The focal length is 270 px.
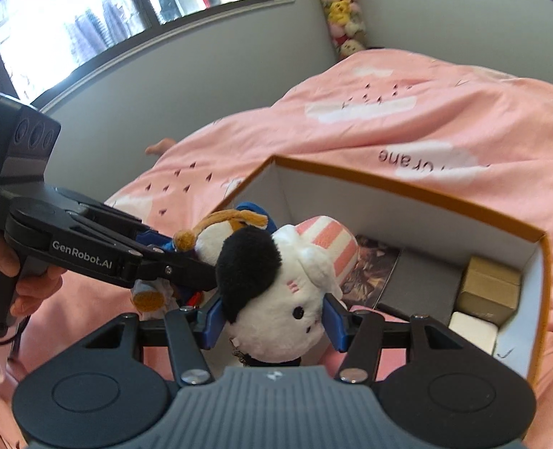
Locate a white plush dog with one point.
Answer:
(280,298)

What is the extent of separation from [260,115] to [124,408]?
0.559m

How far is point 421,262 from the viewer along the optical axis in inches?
9.53

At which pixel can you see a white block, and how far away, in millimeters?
(472, 332), 179 millimeters

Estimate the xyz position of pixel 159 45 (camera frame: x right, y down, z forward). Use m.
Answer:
(-0.585, -0.909, 1.036)

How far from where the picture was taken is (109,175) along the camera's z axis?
115.7 centimetres

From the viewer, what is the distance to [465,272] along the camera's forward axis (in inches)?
7.94

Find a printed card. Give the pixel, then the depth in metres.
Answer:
(373, 265), 0.268 metres

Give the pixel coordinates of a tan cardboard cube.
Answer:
(489, 288)

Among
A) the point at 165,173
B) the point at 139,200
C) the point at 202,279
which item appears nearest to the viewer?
the point at 202,279

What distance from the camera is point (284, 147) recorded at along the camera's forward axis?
43.7 centimetres

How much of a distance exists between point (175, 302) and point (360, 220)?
0.205 meters

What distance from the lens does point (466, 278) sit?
189 millimetres

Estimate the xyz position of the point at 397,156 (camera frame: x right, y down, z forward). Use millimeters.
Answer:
(175, -100, 355)

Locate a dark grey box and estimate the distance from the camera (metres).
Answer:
(419, 279), 0.229 metres

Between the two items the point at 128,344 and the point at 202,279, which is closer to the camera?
the point at 128,344

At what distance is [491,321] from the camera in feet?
0.576

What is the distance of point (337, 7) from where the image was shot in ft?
4.511

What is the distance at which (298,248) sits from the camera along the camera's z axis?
0.429 ft

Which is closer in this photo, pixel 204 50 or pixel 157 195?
pixel 157 195

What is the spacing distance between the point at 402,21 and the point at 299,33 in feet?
2.404

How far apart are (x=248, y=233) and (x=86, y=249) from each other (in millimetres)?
81
